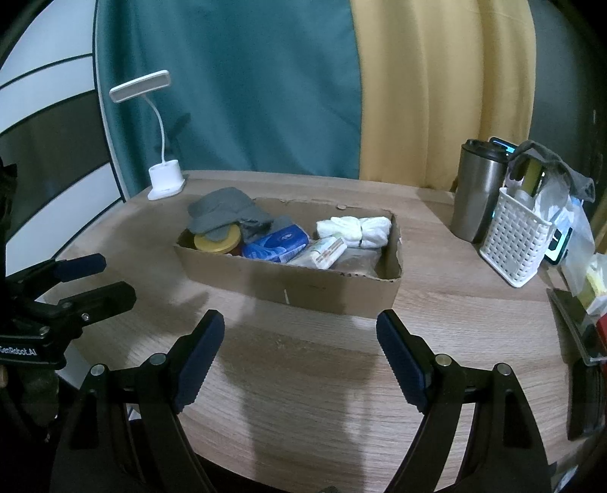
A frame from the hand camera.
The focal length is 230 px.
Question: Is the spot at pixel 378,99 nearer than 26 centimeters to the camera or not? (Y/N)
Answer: N

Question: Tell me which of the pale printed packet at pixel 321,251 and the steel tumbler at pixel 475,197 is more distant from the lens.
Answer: The steel tumbler, it's more distant.

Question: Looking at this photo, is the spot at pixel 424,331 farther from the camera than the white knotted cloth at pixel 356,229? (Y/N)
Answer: N

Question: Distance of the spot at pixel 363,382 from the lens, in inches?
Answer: The spot at pixel 363,382 sits about 7.2 inches away.

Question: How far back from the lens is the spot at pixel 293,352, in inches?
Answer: Maybe 8.4 inches.

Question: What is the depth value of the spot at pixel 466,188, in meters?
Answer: It's about 0.292 meters away.

